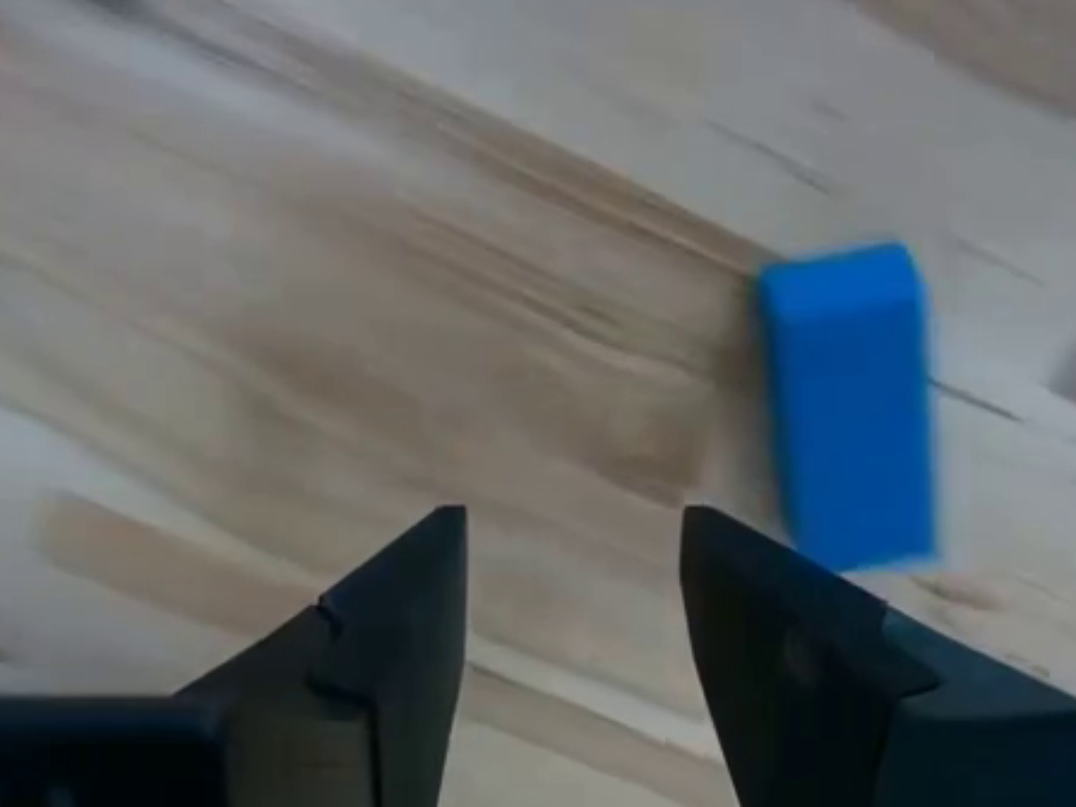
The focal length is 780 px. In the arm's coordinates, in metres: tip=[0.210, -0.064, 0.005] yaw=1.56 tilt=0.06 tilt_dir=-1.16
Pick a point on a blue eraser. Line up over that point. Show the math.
Blue eraser: at (849, 404)
Going straight down, the gripper lands at: (585, 470)
Offset right in the picture: about 0.041 m
Offset up in the picture: about 0.014 m
Picture right, in the arm's axes = (cos(yaw), sin(yaw)) = (cos(1.56), sin(1.56)) = (0.011, 1.000)
Picture up, in the arm's axes = (-sin(yaw), cos(yaw)) = (-1.000, 0.011)
Move = offset right * picture right + offset up * picture up = 0.041 * (0.011, 1.000) + 0.014 * (-1.000, 0.011) = (-0.014, 0.041) m
Target = tip + move = (0.210, -0.064) + (-0.014, 0.041) = (0.196, -0.023) m
Distance to move = sqrt((-0.014)^2 + 0.041^2) = 0.043 m
Already lined up (within 0.02 m)? 0.043 >= 0.02, so no
